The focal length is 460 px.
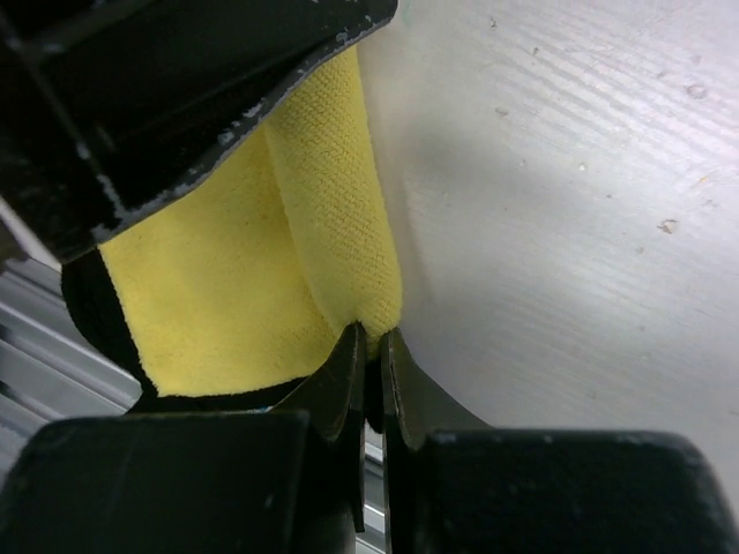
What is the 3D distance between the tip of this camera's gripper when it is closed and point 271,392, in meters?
0.046

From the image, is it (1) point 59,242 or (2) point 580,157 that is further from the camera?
(2) point 580,157

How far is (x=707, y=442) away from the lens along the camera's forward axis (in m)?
0.142

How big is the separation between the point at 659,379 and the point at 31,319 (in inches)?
9.81

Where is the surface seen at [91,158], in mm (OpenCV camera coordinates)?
(-36, -16, 56)

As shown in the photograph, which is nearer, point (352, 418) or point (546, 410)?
point (352, 418)

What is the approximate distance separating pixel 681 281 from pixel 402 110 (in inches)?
3.82

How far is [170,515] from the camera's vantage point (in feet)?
0.098

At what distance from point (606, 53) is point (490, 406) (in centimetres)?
11.3

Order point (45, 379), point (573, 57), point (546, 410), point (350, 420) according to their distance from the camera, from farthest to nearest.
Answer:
point (45, 379), point (546, 410), point (573, 57), point (350, 420)

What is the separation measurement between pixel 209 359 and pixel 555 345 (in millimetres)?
122

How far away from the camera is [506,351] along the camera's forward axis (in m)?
0.150

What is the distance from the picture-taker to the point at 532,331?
146mm

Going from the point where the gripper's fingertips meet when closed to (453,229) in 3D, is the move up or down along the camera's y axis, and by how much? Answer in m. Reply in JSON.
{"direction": "up", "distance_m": 0.035}

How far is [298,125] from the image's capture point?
12.6 centimetres

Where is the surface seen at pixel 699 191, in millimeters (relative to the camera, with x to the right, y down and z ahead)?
(89, -26, 124)

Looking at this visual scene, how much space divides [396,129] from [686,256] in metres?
0.093

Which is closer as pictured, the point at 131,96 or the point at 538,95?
the point at 131,96

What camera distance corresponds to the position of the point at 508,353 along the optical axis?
0.150 meters

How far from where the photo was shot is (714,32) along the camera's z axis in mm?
115

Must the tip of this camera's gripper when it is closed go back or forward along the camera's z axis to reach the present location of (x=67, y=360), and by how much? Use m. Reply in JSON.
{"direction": "forward", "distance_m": 0.051}

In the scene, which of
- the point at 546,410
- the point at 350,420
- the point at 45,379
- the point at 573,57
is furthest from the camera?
the point at 45,379

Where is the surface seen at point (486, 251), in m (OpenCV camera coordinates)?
(0.034, -0.010, 0.143)

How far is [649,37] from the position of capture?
4.65 inches

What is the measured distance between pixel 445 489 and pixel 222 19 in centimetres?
7.4

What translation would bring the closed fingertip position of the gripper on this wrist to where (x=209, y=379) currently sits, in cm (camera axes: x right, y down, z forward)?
(-6.2, 1.8, 2.0)

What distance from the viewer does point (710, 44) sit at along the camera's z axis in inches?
4.54
